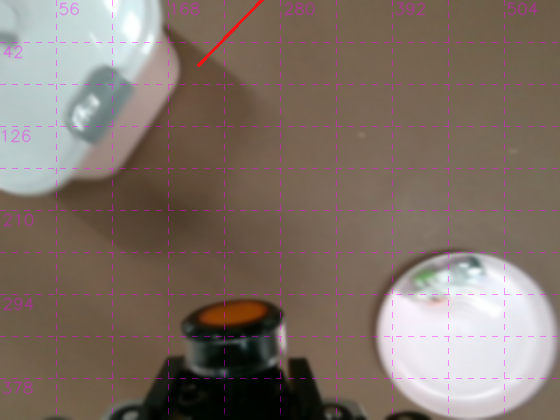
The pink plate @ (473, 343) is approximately 0.193 m in width.
